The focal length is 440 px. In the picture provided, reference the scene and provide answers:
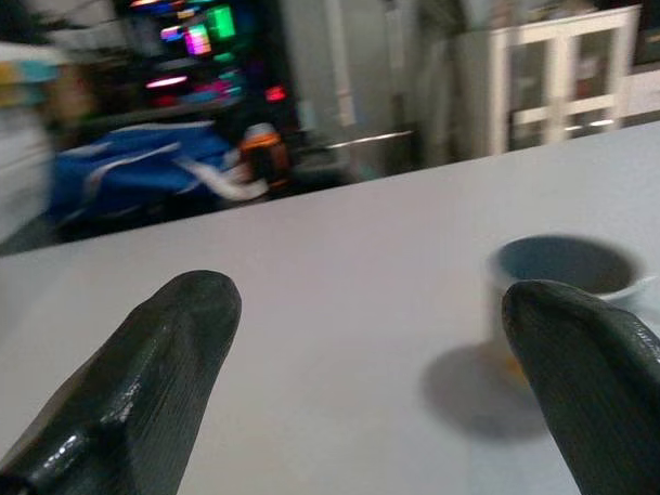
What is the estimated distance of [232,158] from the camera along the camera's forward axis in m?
0.900

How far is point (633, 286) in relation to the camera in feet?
0.739

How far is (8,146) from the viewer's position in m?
0.806

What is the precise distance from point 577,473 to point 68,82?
1139 mm

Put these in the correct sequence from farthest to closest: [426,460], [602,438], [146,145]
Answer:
[146,145]
[426,460]
[602,438]

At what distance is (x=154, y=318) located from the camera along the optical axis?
73mm

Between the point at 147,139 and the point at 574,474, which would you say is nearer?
the point at 574,474

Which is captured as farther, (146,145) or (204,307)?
(146,145)

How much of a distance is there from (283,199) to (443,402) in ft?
1.731

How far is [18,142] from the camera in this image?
0.834 metres

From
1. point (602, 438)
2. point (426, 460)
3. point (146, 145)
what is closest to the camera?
point (602, 438)

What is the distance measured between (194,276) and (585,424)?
3.05 inches

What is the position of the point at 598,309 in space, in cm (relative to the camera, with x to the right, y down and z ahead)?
(4.6, 1.1, 7.5)

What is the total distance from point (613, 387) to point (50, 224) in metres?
0.913

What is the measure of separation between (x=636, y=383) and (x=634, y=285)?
0.200m

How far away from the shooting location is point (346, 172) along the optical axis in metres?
0.815

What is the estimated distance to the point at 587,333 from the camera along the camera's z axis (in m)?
0.072

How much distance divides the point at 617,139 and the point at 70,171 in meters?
0.967

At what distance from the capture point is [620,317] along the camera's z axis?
0.234 ft

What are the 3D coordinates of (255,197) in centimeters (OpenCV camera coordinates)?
(-13.3, -8.9, 79.1)

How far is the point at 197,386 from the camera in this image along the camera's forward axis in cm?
8.0

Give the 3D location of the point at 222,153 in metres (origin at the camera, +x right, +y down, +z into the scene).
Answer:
(-0.216, -0.190, 0.892)

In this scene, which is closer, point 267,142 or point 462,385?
point 462,385
